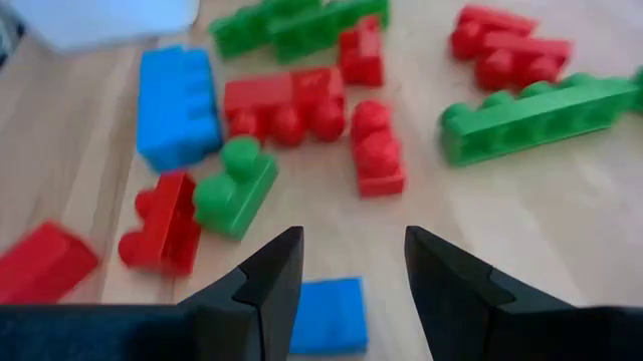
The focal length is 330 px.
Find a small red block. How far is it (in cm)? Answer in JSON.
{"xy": [374, 141], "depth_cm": 20.5}
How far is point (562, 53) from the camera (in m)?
0.247
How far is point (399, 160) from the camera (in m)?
0.207
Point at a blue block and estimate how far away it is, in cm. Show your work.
Pixel: (179, 128)
Edges: (138, 114), (215, 101)
Apparent size = sqrt((215 - 138)^2 + (114 - 101)^2) = 78 px
True size: about 5.9 cm
Distance = focal length * true size / apparent size = 330 * 5.9 / 78 = 25.0 cm
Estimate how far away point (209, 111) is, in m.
0.257
